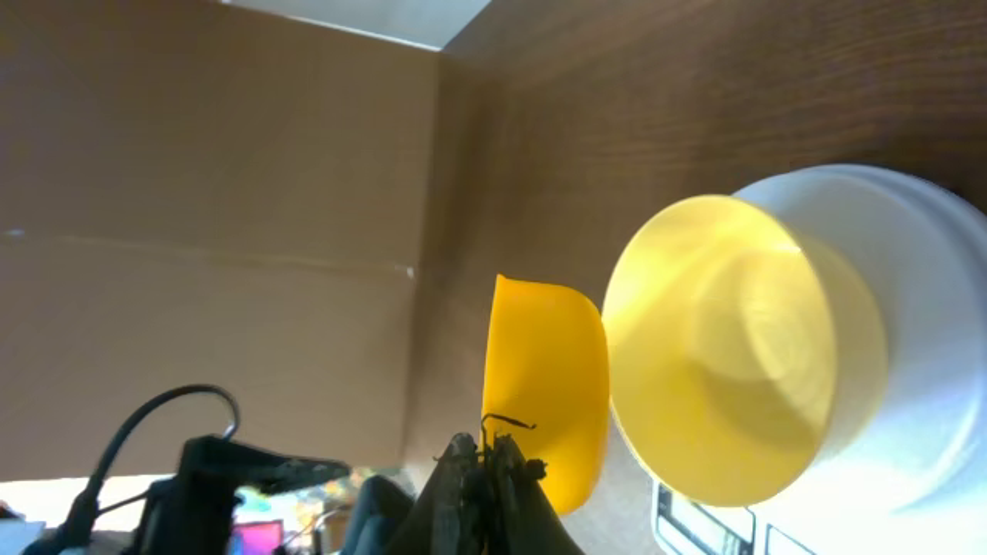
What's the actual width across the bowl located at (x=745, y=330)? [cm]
For the bowl located at (x=745, y=330), the width is 11.5 cm.
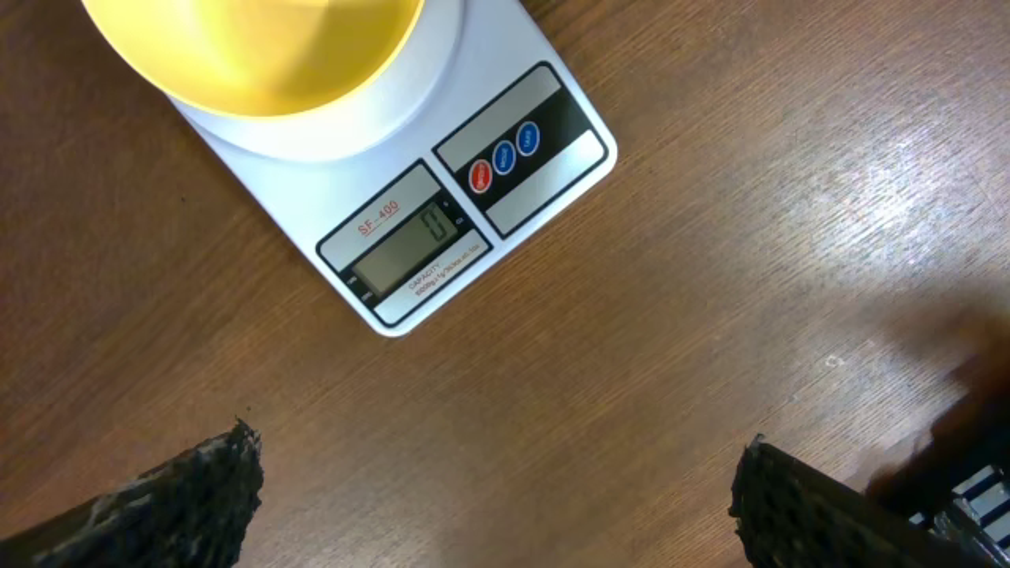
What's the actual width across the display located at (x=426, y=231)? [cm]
For the display located at (x=426, y=231), the width is 1.8 cm.
